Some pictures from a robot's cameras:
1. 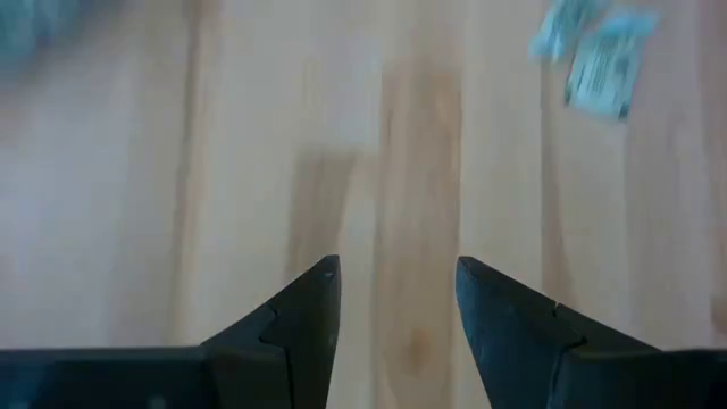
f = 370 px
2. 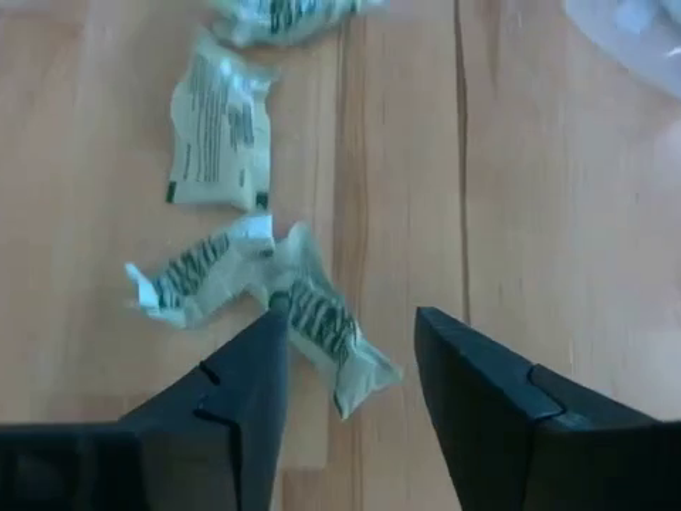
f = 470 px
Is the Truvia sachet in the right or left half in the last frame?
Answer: left
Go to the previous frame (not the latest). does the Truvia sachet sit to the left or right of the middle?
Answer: right
